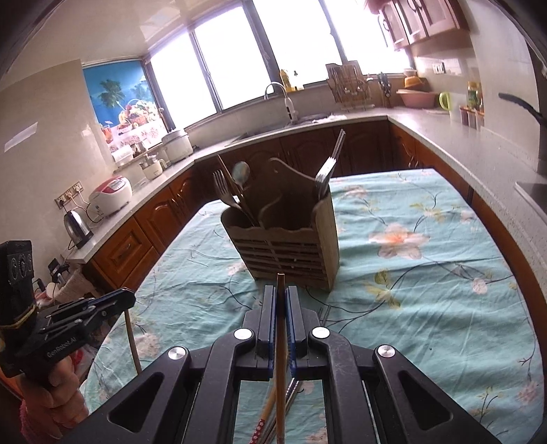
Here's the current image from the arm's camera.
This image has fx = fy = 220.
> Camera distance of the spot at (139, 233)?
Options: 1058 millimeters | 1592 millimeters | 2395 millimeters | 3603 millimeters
1058 millimeters
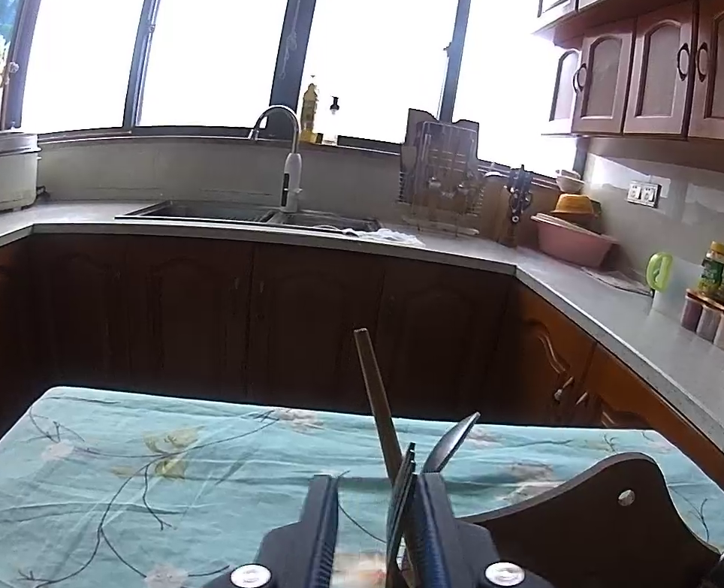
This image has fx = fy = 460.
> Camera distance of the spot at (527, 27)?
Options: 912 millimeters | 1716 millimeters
1716 millimeters
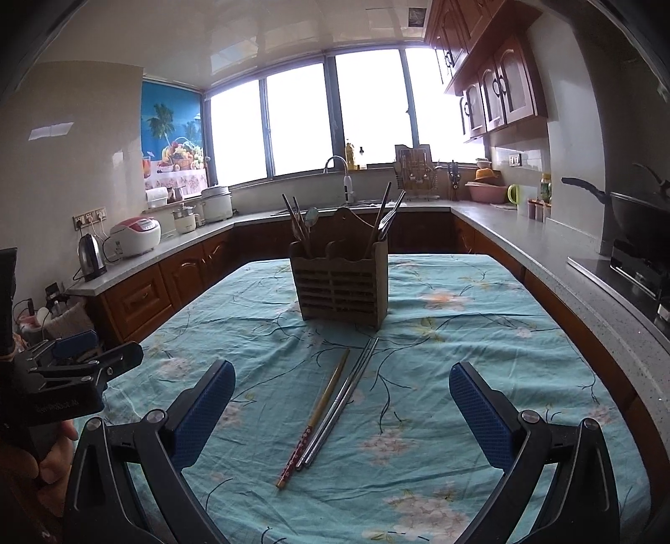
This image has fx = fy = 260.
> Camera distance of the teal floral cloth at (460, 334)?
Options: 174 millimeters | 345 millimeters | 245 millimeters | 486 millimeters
345 millimeters
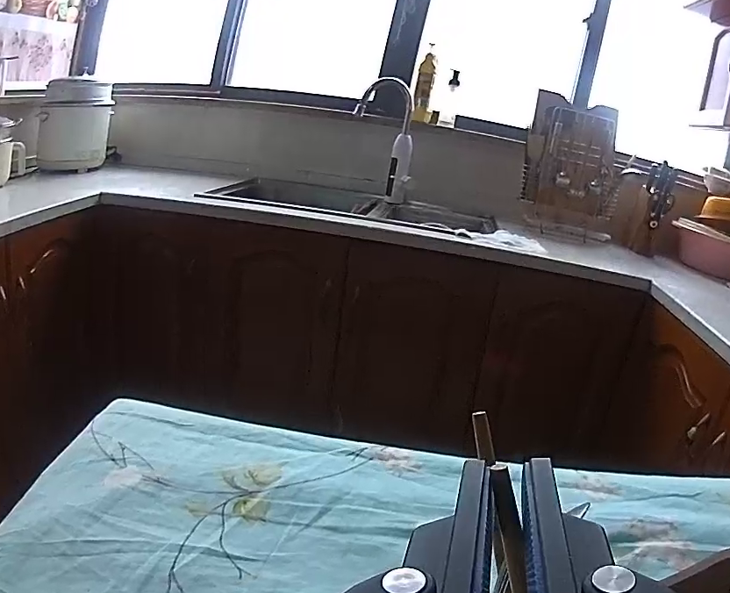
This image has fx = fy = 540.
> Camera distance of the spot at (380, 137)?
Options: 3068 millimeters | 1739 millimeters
1739 millimeters
